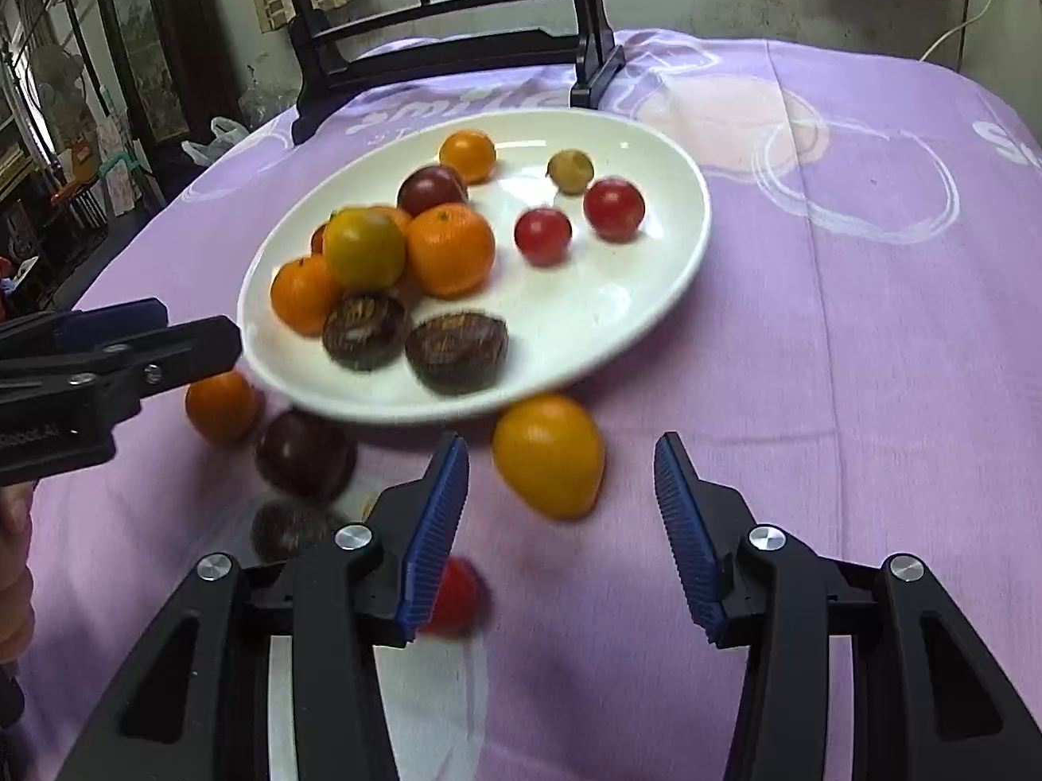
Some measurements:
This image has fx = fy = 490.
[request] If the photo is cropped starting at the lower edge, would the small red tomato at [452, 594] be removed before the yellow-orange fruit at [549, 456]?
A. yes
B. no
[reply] A.
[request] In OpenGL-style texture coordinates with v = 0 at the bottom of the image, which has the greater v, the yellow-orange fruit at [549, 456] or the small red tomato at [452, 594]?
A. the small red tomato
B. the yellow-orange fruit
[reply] B.
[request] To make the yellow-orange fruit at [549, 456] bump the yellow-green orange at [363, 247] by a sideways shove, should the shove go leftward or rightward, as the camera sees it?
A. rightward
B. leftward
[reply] B.
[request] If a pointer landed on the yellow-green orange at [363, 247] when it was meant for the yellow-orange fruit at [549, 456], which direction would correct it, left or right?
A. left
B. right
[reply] B.
